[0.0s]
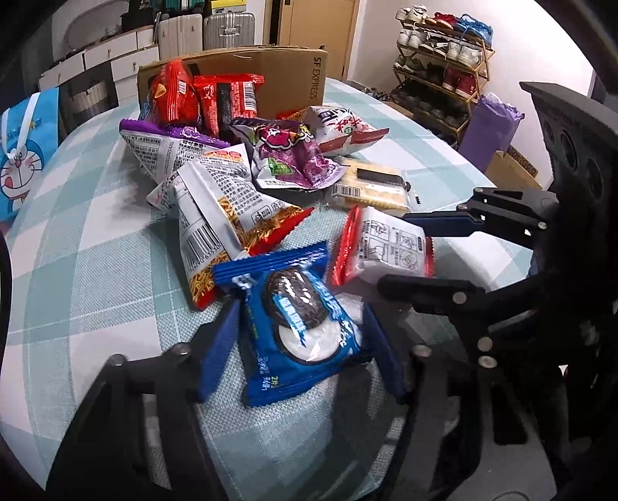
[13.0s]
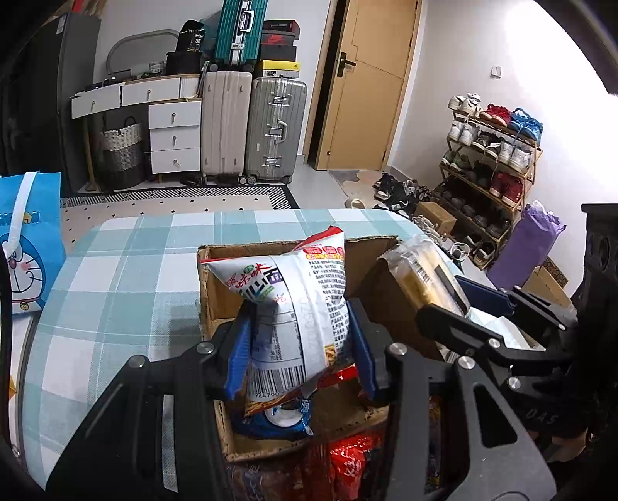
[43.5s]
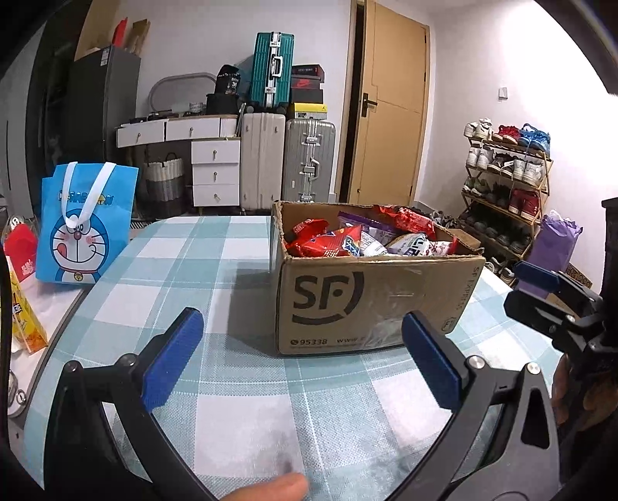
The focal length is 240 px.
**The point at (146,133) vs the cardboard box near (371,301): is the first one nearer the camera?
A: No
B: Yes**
A

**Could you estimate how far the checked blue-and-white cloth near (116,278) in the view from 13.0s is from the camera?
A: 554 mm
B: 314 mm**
B

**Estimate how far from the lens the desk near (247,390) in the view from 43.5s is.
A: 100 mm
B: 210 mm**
B

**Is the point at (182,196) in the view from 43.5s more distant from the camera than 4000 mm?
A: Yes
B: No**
B

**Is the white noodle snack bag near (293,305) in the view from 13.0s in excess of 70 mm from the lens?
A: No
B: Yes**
B

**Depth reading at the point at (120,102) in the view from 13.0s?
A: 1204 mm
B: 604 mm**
A

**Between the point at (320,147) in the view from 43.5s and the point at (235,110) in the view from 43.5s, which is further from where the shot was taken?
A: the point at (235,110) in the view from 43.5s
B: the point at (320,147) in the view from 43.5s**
B

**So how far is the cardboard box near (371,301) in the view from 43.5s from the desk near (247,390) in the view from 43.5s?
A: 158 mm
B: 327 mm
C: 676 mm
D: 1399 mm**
A

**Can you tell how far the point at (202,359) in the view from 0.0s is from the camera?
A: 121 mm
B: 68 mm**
B

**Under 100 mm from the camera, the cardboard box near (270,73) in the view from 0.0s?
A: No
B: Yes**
A

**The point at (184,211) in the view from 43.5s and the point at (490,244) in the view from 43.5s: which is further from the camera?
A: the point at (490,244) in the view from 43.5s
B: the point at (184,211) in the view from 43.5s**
B

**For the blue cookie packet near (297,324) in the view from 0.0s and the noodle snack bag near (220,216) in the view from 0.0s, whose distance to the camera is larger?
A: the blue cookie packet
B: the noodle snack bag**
B

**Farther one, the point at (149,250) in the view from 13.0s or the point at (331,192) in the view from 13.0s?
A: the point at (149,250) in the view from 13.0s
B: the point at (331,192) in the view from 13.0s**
B

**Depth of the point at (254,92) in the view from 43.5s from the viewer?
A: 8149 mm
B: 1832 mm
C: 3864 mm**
B

